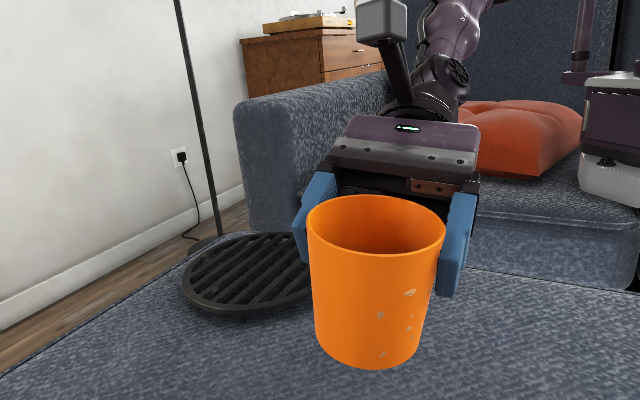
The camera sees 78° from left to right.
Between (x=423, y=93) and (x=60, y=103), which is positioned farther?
(x=60, y=103)

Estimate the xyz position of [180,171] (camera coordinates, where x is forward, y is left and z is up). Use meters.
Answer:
(1.750, 0.618, 0.126)

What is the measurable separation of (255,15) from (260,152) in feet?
5.209

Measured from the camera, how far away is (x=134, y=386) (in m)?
0.327

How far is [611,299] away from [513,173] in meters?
0.367

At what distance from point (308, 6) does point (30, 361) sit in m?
2.602

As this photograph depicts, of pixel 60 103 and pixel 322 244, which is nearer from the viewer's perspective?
pixel 322 244

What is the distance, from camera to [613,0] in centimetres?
94.7

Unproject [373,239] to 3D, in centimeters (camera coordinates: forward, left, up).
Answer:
(27.5, -3.7, -2.8)

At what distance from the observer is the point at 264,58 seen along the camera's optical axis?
1965 mm

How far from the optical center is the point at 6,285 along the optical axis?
1.198 metres

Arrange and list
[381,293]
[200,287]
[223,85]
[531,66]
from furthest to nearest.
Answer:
[223,85] > [531,66] > [200,287] > [381,293]

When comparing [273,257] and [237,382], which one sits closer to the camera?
[237,382]

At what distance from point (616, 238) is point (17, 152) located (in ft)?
4.882

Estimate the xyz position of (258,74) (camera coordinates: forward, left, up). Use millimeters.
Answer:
(2013, 314, 640)

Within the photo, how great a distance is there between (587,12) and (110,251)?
157.5cm

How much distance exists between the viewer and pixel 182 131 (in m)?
1.739

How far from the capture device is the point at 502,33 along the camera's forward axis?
3.439 feet

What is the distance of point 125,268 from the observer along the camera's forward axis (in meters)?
1.502

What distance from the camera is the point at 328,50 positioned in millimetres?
1858

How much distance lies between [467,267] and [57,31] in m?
1.421

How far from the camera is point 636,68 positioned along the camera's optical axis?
1.969 ft

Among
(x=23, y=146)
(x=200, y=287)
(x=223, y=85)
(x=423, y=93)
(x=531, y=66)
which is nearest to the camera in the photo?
(x=423, y=93)
